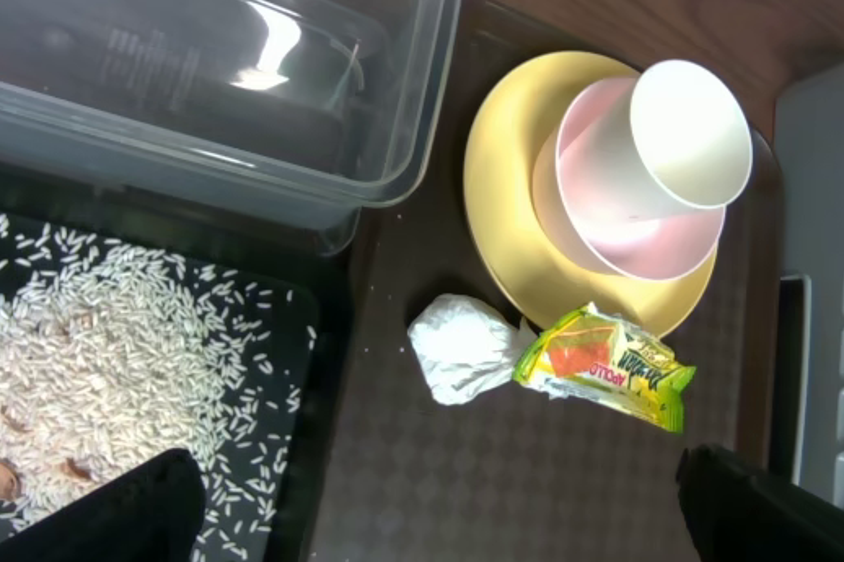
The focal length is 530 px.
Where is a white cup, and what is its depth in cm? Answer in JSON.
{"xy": [655, 163], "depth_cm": 26.1}
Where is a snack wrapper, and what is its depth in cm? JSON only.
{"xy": [593, 359], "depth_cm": 28.8}
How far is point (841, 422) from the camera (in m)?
0.32
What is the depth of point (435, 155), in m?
0.30
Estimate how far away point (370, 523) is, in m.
0.27
